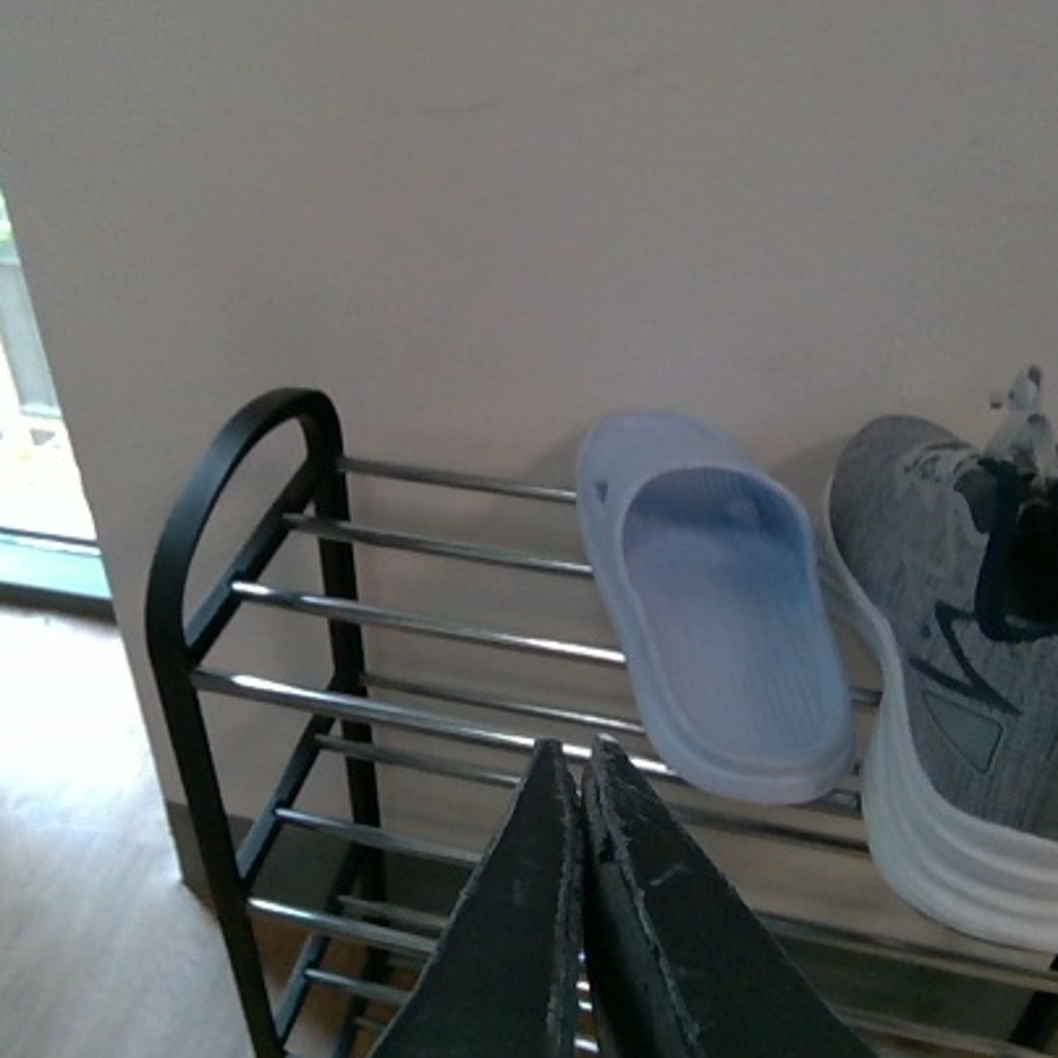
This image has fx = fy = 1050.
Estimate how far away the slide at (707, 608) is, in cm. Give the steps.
Physical size: about 8.6 cm
Edges: (613, 630), (820, 584)
Size in the image = sqrt((820 - 613)^2 + (630 - 584)^2) = 212 px
Distance = focal length * physical size / size in the image = 1050 * 8.6 / 212 = 42.6 cm
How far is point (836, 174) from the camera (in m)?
0.45
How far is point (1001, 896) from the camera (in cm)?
30.0
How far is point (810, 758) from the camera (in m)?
0.36
